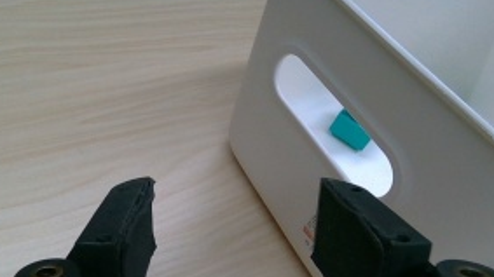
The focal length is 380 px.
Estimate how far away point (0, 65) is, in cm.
29.7
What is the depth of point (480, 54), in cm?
33.0
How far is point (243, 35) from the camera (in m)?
0.38
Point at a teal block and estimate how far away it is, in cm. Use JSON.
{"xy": [348, 131], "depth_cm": 30.3}
